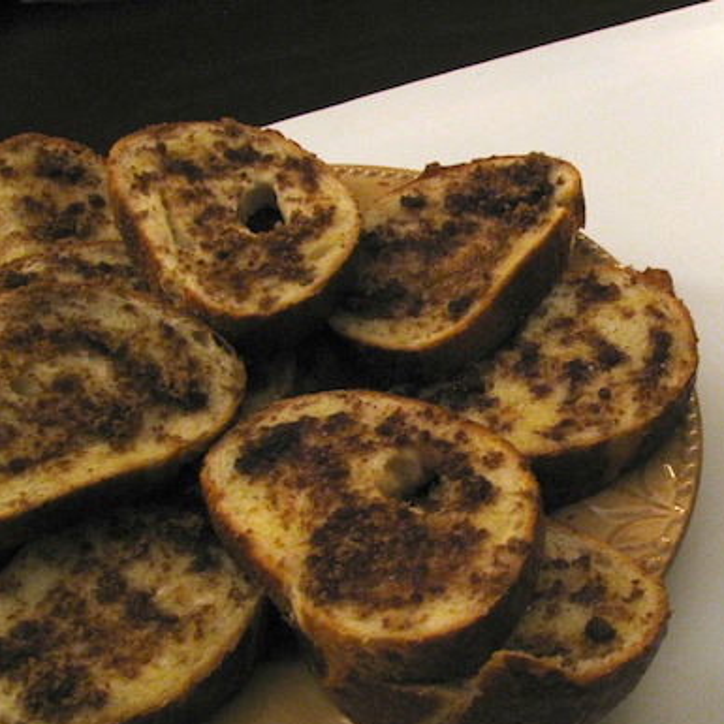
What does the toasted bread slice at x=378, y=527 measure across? 4.3 in
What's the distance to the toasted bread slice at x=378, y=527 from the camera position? 18.6 in
